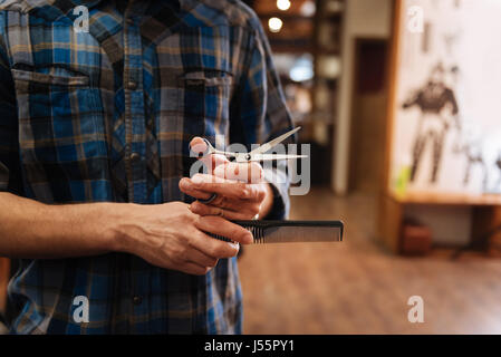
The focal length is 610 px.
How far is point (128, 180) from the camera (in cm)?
102.9
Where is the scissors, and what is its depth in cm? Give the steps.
Pixel: (256, 152)
Endpoints: (199, 155), (306, 155)
Apparent span = 306 − 199 = 107 px
Actual span ≈ 14.4 cm
Depth = focal length × actual span ÷ apparent span = 610 × 14.4 ÷ 107 = 82.1 cm
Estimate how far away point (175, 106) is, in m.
1.06
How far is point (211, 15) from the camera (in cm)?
112.7
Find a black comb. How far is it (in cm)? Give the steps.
Pixel: (291, 231)
Endpoints: (210, 234), (343, 230)
Apparent span = √((343 − 210)² + (234 − 230)²) = 133 px
Actual span ≈ 17.8 cm
Depth = focal length × actual span ÷ apparent span = 610 × 17.8 ÷ 133 = 81.6 cm
